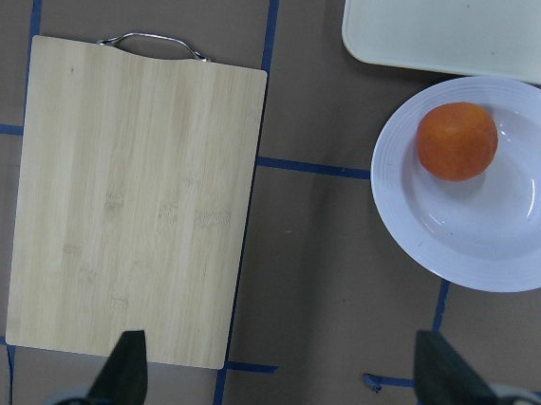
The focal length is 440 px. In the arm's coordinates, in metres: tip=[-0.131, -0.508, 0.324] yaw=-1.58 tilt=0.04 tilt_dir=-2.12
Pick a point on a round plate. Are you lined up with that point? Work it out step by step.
Round plate: at (474, 230)
Going straight down, the gripper lands at: (243, 203)
Offset right in the picture ≈ 0.261 m
Offset up in the picture ≈ -0.037 m
Picture right, in the arm's axes = (cos(yaw), sin(yaw)) = (cos(-1.58), sin(-1.58)) = (-0.009, -1.000)
Picture up, in the arm's axes = (-sin(yaw), cos(yaw)) = (1.000, -0.009)
Move = offset right × picture right + offset up × picture up = 0.261 × (-0.009, -1.000) + (-0.037) × (1.000, -0.009) = (-0.039, -0.261) m
Target = tip + move = (-0.131, -0.508) + (-0.039, -0.261) = (-0.170, -0.769) m
Length of the move = √((-0.039)² + (-0.261)²) = 0.264 m
Lined up (within 0.02 m)? 0.264 ≥ 0.02, so no
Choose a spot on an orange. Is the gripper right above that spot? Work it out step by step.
Orange: at (457, 138)
Going straight down, the gripper lands at: (243, 203)
Offset right in the picture ≈ 0.211 m
Offset up in the picture ≈ 0.069 m
Picture right, in the arm's axes = (cos(yaw), sin(yaw)) = (cos(-1.58), sin(-1.58)) = (-0.009, -1.000)
Picture up, in the arm's axes = (-sin(yaw), cos(yaw)) = (1.000, -0.009)
Move = offset right × picture right + offset up × picture up = 0.211 × (-0.009, -1.000) + 0.069 × (1.000, -0.009) = (0.067, -0.212) m
Target = tip + move = (-0.131, -0.508) + (0.067, -0.212) = (-0.064, -0.720) m
Length of the move = √(0.067² + (-0.212)²) = 0.222 m
Lined up (within 0.02 m)? 0.222 ≥ 0.02, so no
